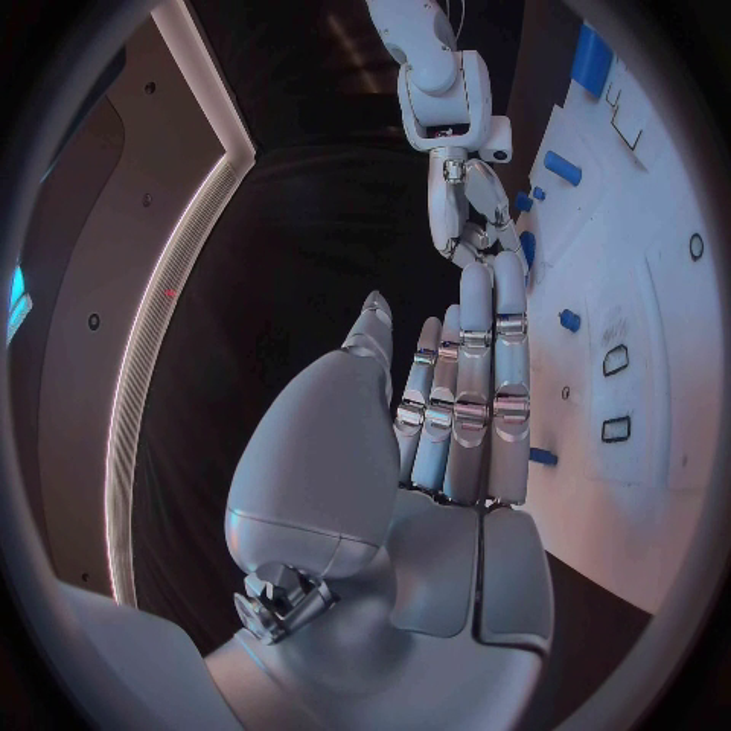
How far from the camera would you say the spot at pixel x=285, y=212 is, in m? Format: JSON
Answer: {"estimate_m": 0.897}
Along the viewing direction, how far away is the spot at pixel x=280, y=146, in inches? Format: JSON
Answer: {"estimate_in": 43.2}
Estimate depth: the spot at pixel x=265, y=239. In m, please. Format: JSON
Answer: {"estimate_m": 0.881}
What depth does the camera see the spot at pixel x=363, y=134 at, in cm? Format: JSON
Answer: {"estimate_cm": 92.5}
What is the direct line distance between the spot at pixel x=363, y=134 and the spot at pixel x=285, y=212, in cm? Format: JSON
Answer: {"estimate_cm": 60.7}
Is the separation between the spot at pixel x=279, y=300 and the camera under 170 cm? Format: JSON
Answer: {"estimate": true}
